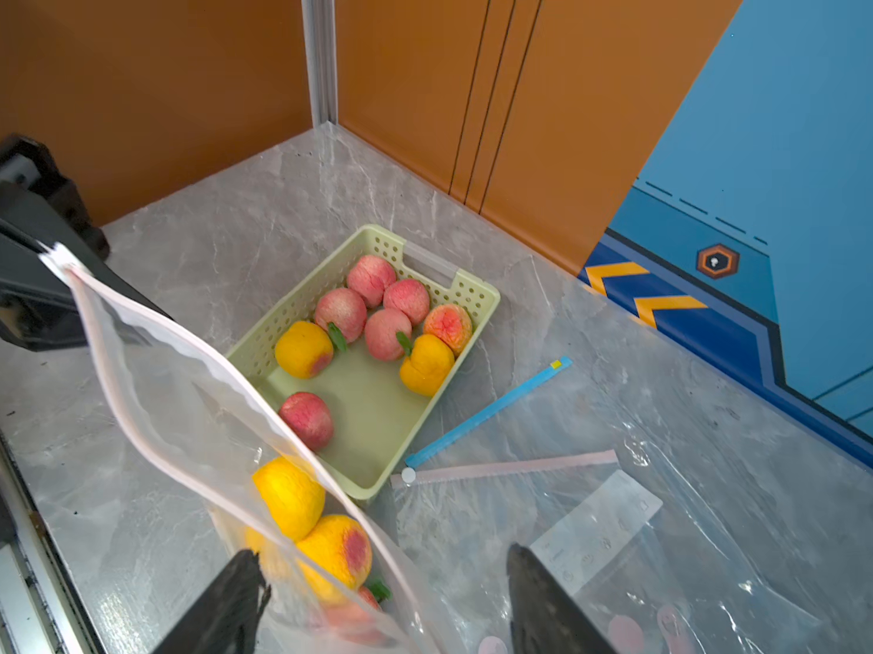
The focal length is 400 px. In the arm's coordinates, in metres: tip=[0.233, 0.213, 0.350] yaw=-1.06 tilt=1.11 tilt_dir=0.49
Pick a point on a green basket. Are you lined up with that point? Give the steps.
Green basket: at (377, 410)
Going straight down, the gripper lands at: (367, 639)
Error right in the image ~ 0.004 m
Error up in the image ~ 0.214 m
Image right, in the arm's axes = (cos(yaw), sin(yaw)) = (cos(-1.06), sin(-1.06)) = (0.489, -0.872)
Image up, in the arm's axes = (-sin(yaw), cos(yaw)) = (0.872, 0.489)
Move = error right * image right + error up * image up = 0.004 * (0.489, -0.872) + 0.214 * (0.872, 0.489) = (0.189, 0.101) m
Target = tip + move = (0.233, 0.213) + (0.189, 0.101) = (0.422, 0.314) m
Length of the move = sqrt(0.189**2 + 0.101**2) = 0.214 m
Lined up (within 0.02 m)? 0.214 >= 0.02, so no
